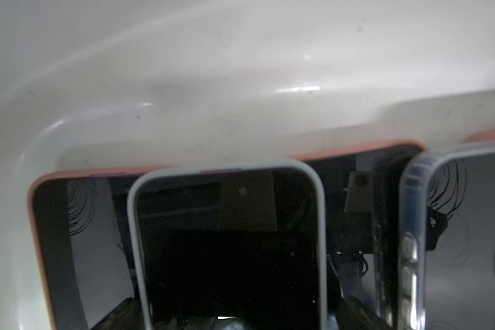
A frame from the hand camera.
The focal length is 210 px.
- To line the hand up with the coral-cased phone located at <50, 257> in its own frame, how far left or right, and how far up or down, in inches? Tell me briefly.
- Shift 3.2in to the left and 0.8in up.
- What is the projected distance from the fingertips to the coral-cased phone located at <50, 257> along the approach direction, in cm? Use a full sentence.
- In the gripper's forward direction, the gap from the tips to the coral-cased phone located at <50, 257> measures 0.6cm.
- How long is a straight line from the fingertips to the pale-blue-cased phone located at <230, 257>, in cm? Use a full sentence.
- From the fingertips, the distance to the pale-blue-cased phone located at <230, 257> comes to 3.0cm.
